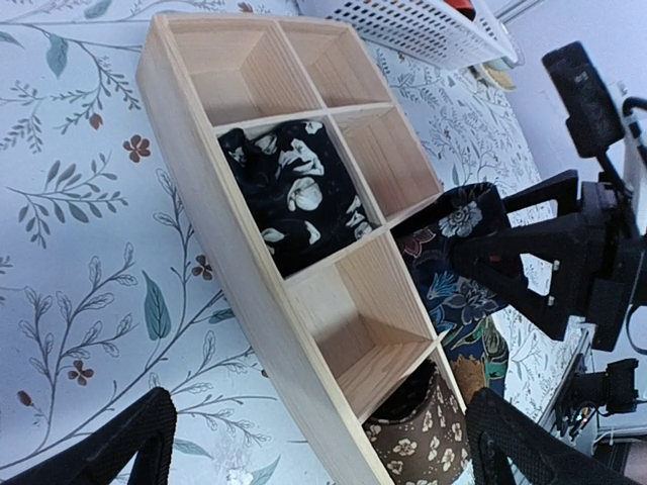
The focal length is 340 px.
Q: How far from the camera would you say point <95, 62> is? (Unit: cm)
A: 16.7
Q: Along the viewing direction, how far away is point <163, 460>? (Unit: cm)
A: 8.1
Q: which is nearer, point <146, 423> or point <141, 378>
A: point <146, 423>
